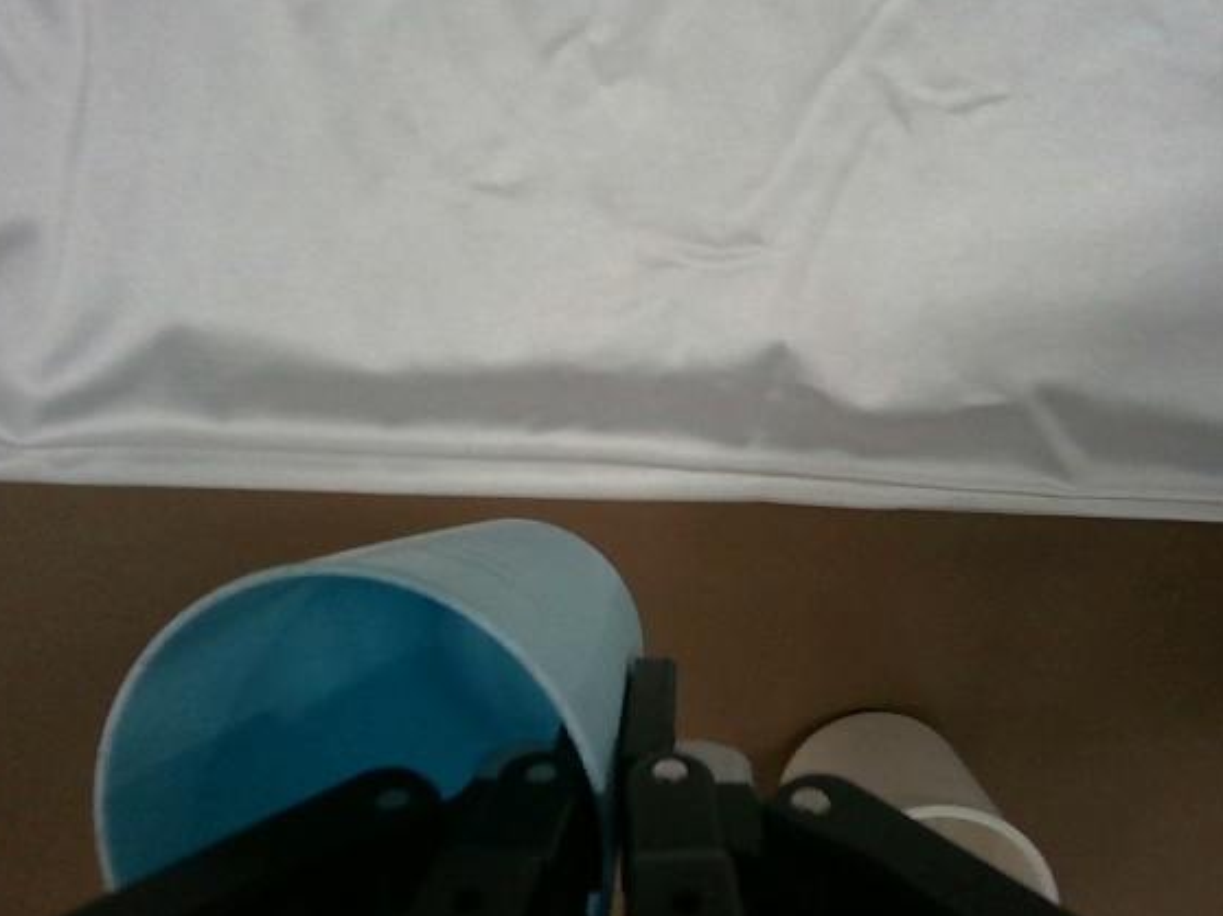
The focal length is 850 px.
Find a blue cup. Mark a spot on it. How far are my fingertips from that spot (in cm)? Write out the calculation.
Where the fingertips would meet: pixel (626, 731), depth ~ 16.4 cm
Blue cup: pixel (432, 651), depth ~ 19.9 cm
Forward = object depth - fingertip depth = 19.9 - 16.4 = 3.5 cm
Right of the fingertips ~ -4.8 cm
Down from the fingertips ~ -0.6 cm
Total distance = sqrt(forward**2 + right**2 + down**2) = sqrt(3.5**2 + (-4.8)**2 + (-0.6)**2) = 6.0 cm
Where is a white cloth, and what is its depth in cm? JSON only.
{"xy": [908, 191], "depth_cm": 35.3}
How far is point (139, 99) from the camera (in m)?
0.33
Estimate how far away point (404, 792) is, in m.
0.11
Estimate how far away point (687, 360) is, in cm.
35.4
